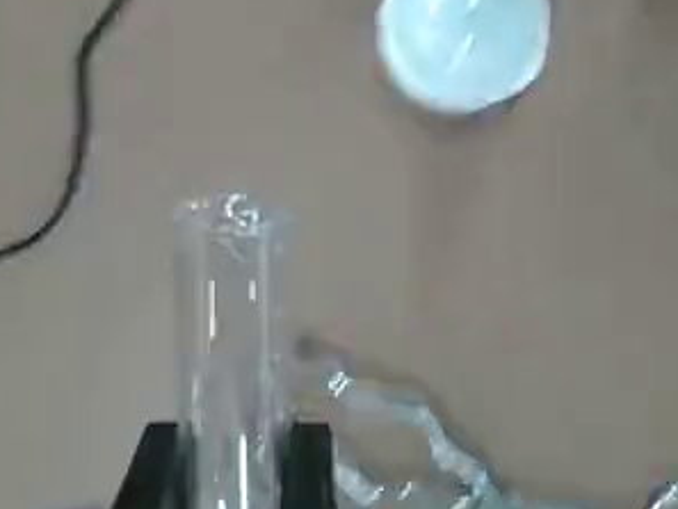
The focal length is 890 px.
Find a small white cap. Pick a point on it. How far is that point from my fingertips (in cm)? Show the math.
Where the fingertips would meet: pixel (240, 471), depth ~ 15.6 cm
Small white cap: pixel (462, 28), depth ~ 36.0 cm
Ahead = object depth - fingertip depth = 36.0 - 15.6 = 20.4 cm
Right of the fingertips ~ 7.9 cm
Down from the fingertips ~ -11.4 cm
Distance = sqrt(ahead**2 + right**2 + down**2) = sqrt(20.4**2 + 7.9**2 + (-11.4)**2) = 24.7 cm
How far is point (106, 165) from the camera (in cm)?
40.5
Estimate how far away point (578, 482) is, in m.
0.413
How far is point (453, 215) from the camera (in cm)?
39.6
